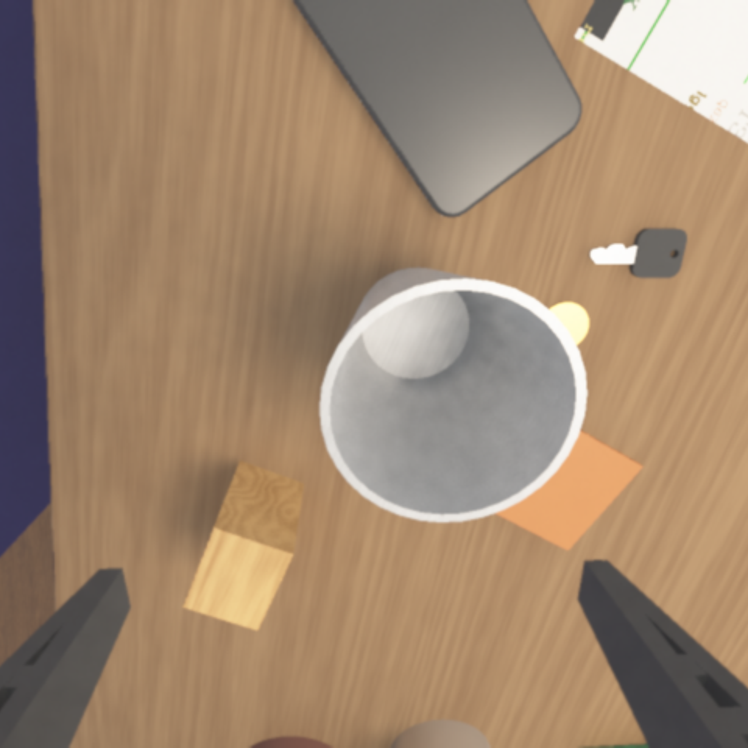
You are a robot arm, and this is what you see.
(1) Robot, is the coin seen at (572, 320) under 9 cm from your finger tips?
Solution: No.
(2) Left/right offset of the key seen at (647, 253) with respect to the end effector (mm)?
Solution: Right 140 mm.
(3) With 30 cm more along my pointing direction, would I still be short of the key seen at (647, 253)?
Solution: No.
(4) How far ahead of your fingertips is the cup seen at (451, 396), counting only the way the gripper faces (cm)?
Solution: ~15.1 cm.
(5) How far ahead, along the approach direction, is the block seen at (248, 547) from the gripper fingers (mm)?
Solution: ~122 mm.
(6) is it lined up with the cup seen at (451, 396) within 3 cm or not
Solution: No.
